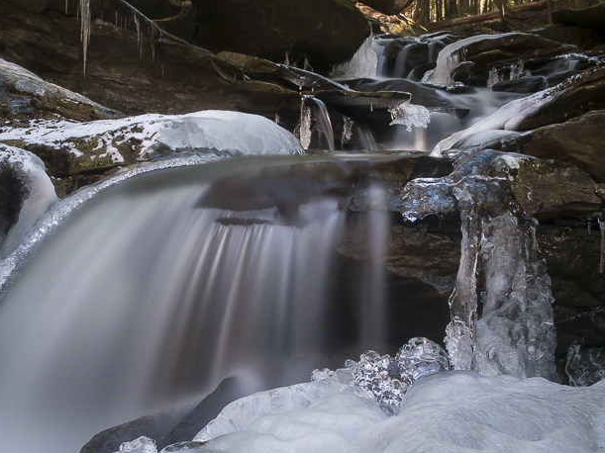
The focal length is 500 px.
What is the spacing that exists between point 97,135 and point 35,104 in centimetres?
85

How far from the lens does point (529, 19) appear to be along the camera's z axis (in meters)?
15.2

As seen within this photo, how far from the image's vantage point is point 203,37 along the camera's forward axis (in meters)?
9.21

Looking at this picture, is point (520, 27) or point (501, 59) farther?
point (520, 27)

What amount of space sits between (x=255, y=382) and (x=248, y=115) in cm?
359

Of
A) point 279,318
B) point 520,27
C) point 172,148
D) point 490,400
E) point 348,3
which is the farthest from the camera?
point 520,27

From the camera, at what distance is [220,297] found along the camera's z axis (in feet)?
10.9

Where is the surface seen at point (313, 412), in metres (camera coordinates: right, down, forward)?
(0.04, 0.83, 2.24)

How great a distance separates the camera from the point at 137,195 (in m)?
3.92

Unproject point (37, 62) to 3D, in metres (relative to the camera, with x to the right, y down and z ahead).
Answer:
(-3.82, -2.36, 6.93)

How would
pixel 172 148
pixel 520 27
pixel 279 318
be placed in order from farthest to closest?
pixel 520 27 → pixel 172 148 → pixel 279 318

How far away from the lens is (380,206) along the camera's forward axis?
11.4 feet

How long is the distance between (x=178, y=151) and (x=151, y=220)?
1.20m

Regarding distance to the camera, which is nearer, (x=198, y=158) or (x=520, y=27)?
(x=198, y=158)

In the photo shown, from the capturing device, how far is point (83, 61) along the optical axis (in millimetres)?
7134

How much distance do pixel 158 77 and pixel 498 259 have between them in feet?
20.2

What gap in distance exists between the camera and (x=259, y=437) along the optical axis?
2060 millimetres

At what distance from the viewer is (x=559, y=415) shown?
6.43 feet

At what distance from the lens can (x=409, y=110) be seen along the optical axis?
7.90 meters

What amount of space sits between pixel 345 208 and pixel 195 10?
663 centimetres

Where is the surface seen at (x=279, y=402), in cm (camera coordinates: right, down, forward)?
(-11, 84, 240)

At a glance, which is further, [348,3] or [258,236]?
[348,3]

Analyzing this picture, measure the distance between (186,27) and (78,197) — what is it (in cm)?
573
